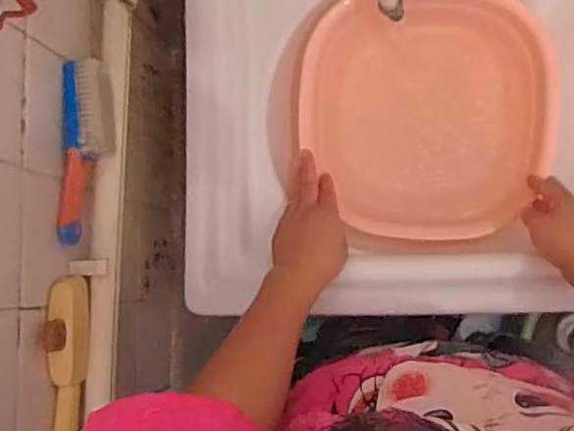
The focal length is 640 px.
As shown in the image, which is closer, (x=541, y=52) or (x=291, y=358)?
(x=291, y=358)

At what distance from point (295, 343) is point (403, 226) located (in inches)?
9.57

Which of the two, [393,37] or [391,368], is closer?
[391,368]

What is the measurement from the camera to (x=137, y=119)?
2.466 ft

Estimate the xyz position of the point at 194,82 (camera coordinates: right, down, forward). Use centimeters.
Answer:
(-9.8, -14.2, 70.1)

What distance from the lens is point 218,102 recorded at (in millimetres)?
701

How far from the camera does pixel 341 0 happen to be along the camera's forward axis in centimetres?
70.3

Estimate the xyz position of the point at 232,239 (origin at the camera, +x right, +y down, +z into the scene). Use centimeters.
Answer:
(-5.8, 2.5, 69.6)

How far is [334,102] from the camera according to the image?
0.79 meters

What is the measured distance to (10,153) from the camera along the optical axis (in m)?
0.51

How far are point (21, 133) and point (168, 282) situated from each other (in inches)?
13.29

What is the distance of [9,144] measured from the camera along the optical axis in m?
0.51

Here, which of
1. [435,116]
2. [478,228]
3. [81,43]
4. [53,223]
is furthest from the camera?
[435,116]

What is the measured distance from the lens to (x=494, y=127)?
75.5 cm

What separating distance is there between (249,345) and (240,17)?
0.39 m

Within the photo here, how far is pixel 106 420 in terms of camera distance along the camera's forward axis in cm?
40.8

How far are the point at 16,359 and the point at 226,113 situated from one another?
1.068ft

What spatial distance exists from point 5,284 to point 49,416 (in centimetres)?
12.1

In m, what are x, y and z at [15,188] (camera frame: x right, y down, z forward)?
(-0.209, -0.020, 0.518)

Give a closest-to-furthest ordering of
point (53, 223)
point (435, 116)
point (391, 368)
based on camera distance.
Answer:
1. point (391, 368)
2. point (53, 223)
3. point (435, 116)

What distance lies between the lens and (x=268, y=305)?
1.726 ft

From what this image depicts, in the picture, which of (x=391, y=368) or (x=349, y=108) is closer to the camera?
(x=391, y=368)

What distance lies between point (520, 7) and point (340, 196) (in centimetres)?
30.0
